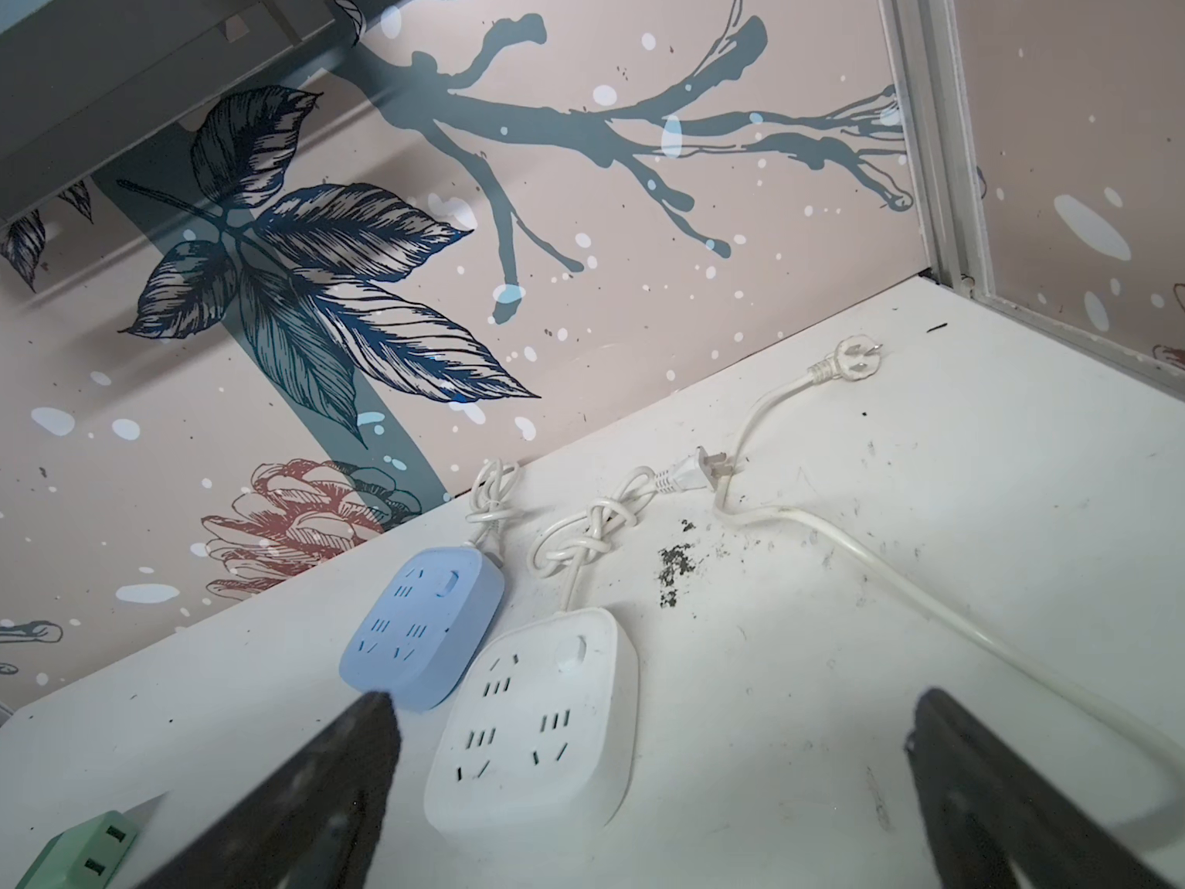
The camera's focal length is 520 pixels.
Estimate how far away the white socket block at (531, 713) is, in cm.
24.8
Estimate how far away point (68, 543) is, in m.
0.564
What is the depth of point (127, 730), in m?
0.470
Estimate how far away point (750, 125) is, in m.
0.461
